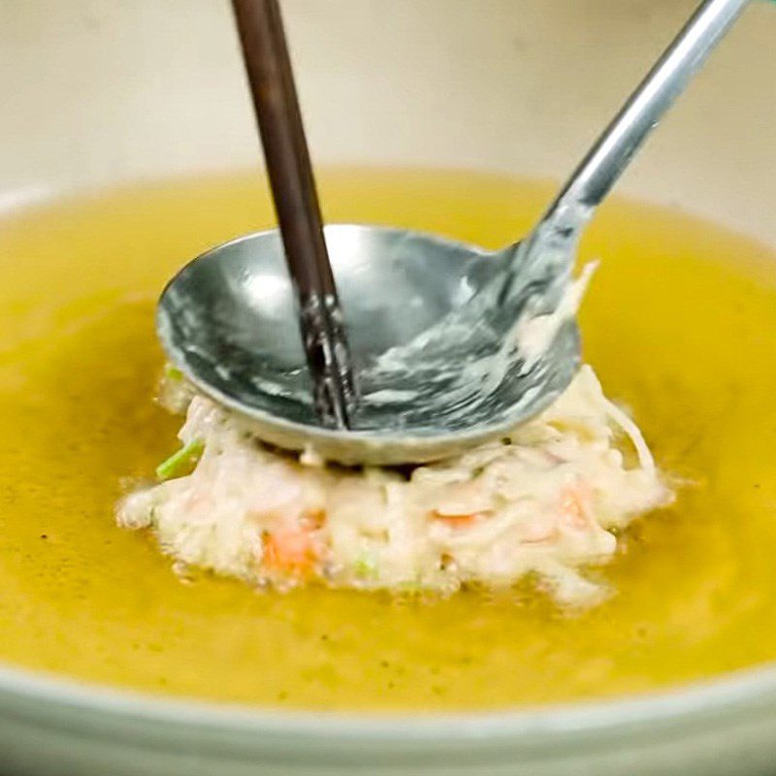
> If I'm looking through this camera, how far away is the shredded carrot piece at (x=290, y=552) (cm)? Reply in plain English.
The shredded carrot piece at (x=290, y=552) lies at roughly 41.1 centimetres from the camera.
> What's the distance to the green herb bit at (x=180, y=461) from the camera position (cm)? Reply in plain English.
In this image, the depth of the green herb bit at (x=180, y=461) is roughly 43.7 centimetres.
> Could you estimate how far the surface at (x=280, y=544) is from the camera (cm)? Reply in plain English.
The surface at (x=280, y=544) appears at a camera distance of 41.1 centimetres.
> Estimate how far from the lens the surface at (x=578, y=390) is. I need it in cm. Reply in plain English.
The surface at (x=578, y=390) has a depth from the camera of 44.4 centimetres.
> Estimate the extra distance from the camera to the surface at (x=764, y=182) compared with the surface at (x=527, y=651). I need it in cm. Reply in plain English.
How much farther the surface at (x=764, y=182) is than the surface at (x=527, y=651) from the camera: 15.5 centimetres.
> Between the green herb bit at (x=180, y=461) and the shredded carrot piece at (x=290, y=552), how far is it (cm)? Reply in plain English.
As the crow flies, the shredded carrot piece at (x=290, y=552) to the green herb bit at (x=180, y=461) is 4.0 centimetres.
> Please compute the straight-line distance between the surface at (x=764, y=182) and the surface at (x=578, y=390). I need it in cm. Reply in plain English.
The vector from the surface at (x=764, y=182) to the surface at (x=578, y=390) has a length of 13.5 centimetres.
